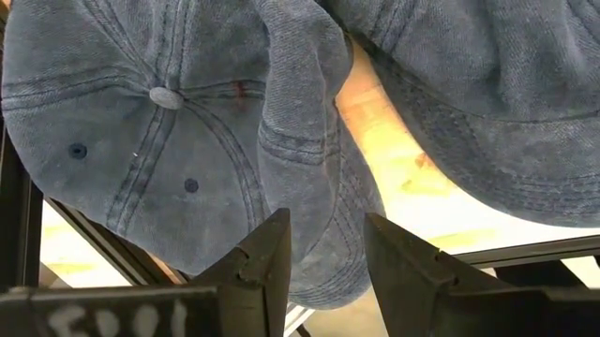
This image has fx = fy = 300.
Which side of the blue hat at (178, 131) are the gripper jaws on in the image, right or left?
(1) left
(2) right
2
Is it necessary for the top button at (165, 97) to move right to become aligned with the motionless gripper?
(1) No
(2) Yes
2
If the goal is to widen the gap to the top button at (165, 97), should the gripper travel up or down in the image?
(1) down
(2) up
1
